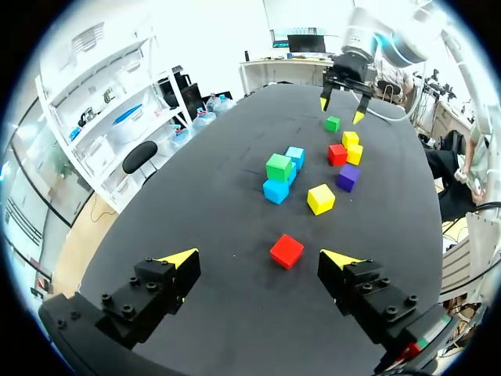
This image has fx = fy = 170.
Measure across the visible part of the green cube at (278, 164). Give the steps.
True size ≈ 3.9 cm
Edge pixels: (275, 179), (281, 155)
Size in pixels = √((281 − 275)² + (179 − 155)²) = 25 px
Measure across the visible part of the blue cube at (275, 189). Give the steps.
True size ≈ 3.5 cm
Edge pixels: (275, 181), (275, 203)
Size in pixels = 203 − 181 = 22 px
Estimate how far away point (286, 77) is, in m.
2.635
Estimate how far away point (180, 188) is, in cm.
33.0
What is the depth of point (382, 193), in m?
0.239
